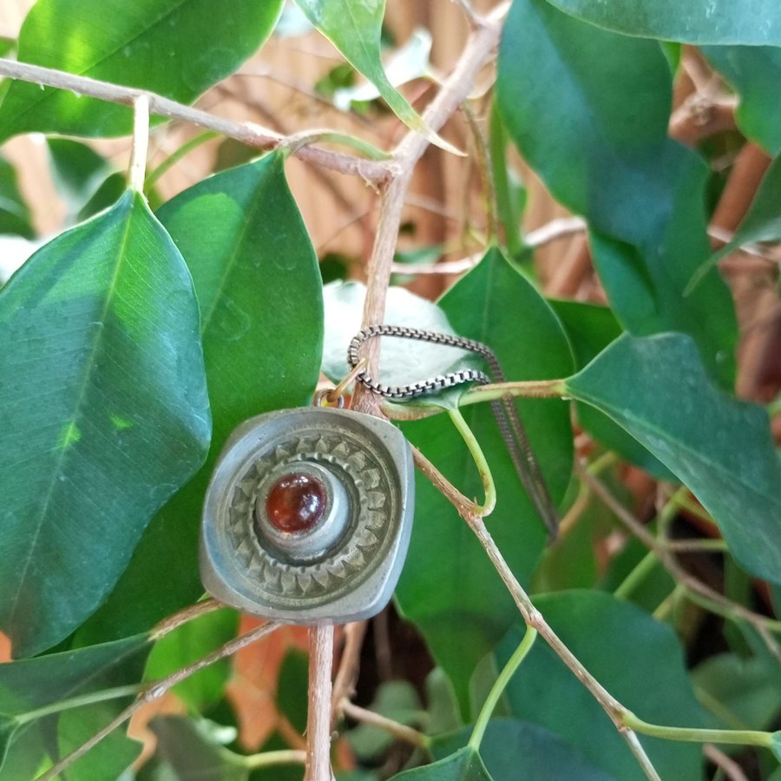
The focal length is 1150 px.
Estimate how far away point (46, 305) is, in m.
0.144
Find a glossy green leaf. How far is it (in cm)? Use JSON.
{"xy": [237, 355], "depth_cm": 15.9}
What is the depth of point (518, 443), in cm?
18.4
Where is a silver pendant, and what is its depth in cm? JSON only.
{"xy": [308, 516], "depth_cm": 14.3}
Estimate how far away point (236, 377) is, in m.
0.159
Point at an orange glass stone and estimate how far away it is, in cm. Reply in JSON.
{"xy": [296, 502], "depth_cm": 14.3}
